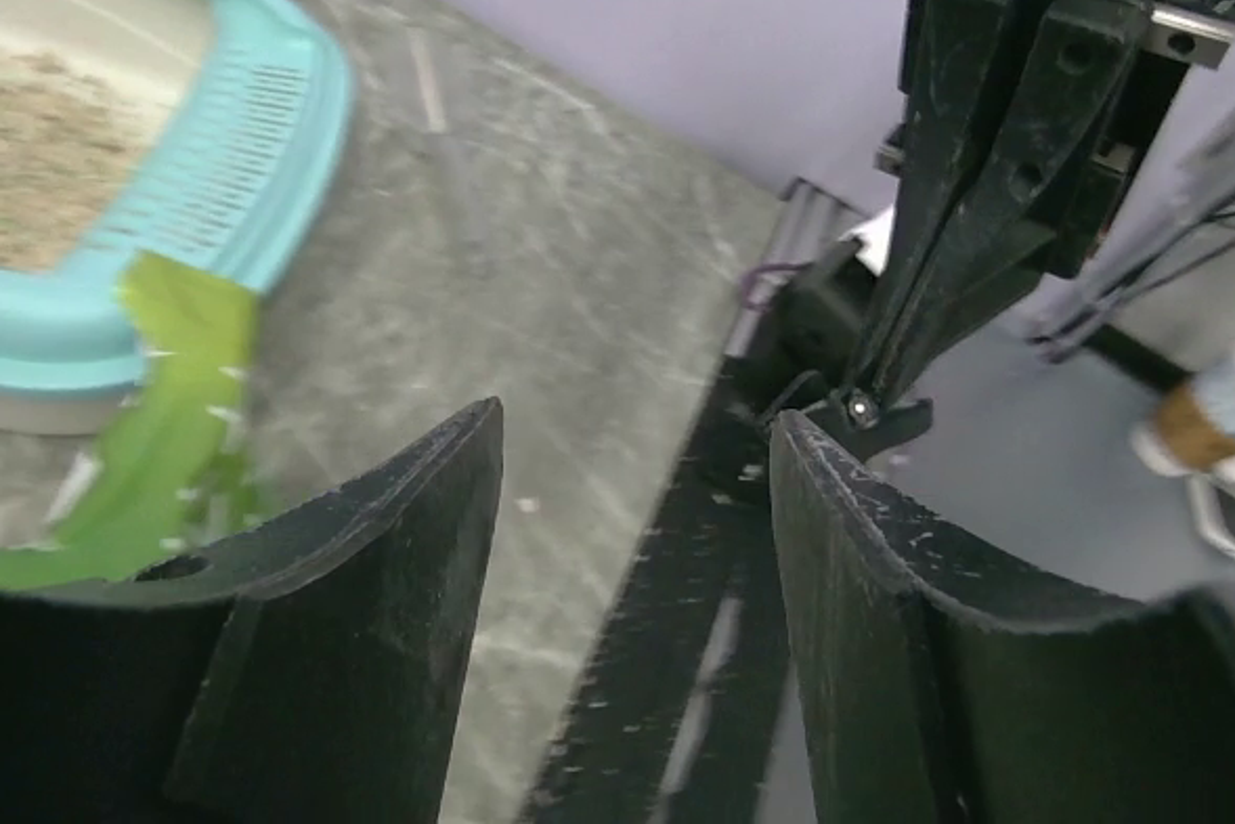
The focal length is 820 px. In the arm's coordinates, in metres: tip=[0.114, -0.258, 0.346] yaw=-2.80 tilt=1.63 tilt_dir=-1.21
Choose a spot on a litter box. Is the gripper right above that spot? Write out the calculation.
Litter box: pixel (235, 89)
Going straight down, the gripper lands at: (384, 815)
Gap right in the picture: about -0.182 m
Gap up in the picture: about 0.333 m
Picture right, in the arm's axes = (cos(yaw), sin(yaw)) = (cos(-2.80), sin(-2.80)) = (-0.942, -0.335)
Picture up, in the arm's axes = (-sin(yaw), cos(yaw)) = (0.335, -0.942)
Move = gap right * picture right + gap up * picture up = -0.182 * (-0.942, -0.335) + 0.333 * (0.335, -0.942) = (0.283, -0.253) m
Target = tip + move = (0.114, -0.258) + (0.283, -0.253) = (0.397, -0.511) m
Distance to move = sqrt(0.283^2 + (-0.253)^2) = 0.380 m
Lined up (within 0.02 m)? 0.380 >= 0.02, so no
